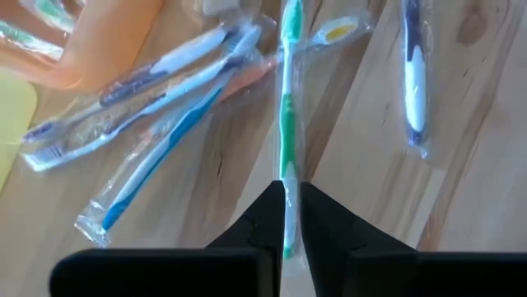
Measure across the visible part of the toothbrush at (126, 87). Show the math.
Real size ≈ 18.5 cm
Opposite edges: (27, 141), (239, 26)
Size in the image = √((239 − 27)² + (141 − 26)²) = 241 px
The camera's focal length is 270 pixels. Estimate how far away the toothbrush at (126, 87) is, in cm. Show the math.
Depth = focal length × real size ÷ size in the image = 270 × 18.5 ÷ 241 = 20.7 cm
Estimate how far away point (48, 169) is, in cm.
20.8
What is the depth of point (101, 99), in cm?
20.2
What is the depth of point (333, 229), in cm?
6.6
